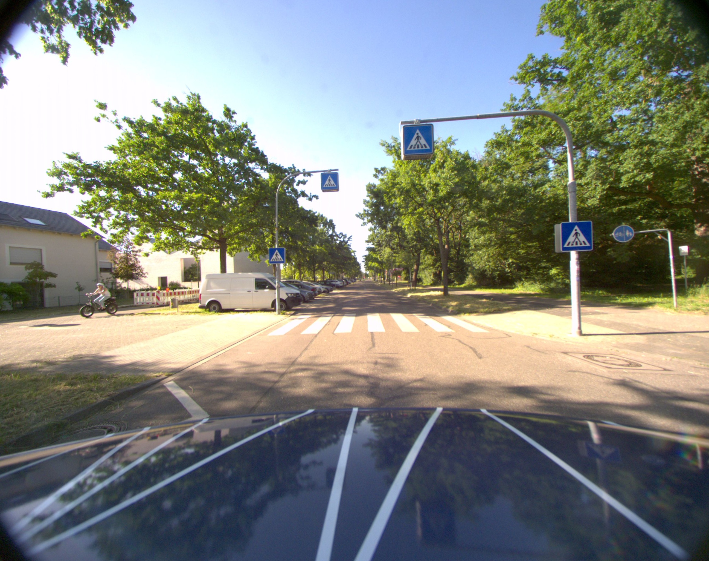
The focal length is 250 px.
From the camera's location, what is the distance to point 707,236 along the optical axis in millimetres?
13385

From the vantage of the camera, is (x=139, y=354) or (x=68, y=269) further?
(x=68, y=269)

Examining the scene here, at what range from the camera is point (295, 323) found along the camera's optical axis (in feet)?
33.2

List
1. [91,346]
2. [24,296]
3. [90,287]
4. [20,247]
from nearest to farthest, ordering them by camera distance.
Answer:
1. [91,346]
2. [24,296]
3. [20,247]
4. [90,287]

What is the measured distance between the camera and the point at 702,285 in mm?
13480

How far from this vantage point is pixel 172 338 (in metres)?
7.94

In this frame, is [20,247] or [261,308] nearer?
[261,308]

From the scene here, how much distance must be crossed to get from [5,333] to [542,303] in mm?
23377

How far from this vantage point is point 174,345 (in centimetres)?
715

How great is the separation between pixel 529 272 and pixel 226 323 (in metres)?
35.1

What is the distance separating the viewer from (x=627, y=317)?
865 cm

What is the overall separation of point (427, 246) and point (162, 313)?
3489 cm

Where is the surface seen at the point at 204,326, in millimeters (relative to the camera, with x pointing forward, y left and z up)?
(9846, 5994, -1690)

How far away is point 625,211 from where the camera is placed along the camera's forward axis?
49.2ft

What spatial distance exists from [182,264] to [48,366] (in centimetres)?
4707

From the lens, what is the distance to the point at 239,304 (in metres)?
12.7

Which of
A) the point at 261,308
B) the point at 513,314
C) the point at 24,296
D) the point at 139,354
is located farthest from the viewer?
the point at 24,296

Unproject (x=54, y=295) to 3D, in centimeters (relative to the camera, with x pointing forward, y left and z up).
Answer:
(2262, 2738, -109)

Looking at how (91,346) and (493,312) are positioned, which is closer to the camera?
(91,346)

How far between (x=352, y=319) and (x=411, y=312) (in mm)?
3622

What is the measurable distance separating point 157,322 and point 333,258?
40.7 metres

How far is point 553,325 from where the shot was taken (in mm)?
8357

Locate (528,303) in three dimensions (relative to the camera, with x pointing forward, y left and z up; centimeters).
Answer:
(1328, -923, -109)
